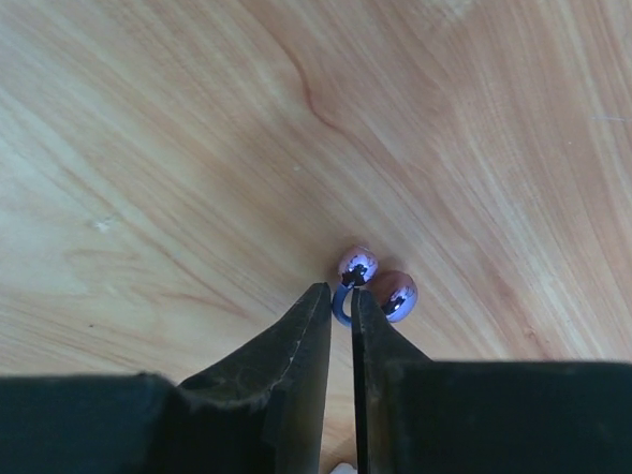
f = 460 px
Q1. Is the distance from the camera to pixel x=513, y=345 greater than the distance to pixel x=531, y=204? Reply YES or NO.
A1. YES.

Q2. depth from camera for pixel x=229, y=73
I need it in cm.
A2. 11.3

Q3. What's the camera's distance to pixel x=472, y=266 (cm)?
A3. 17.0

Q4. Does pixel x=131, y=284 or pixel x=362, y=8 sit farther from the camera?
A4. pixel x=131, y=284

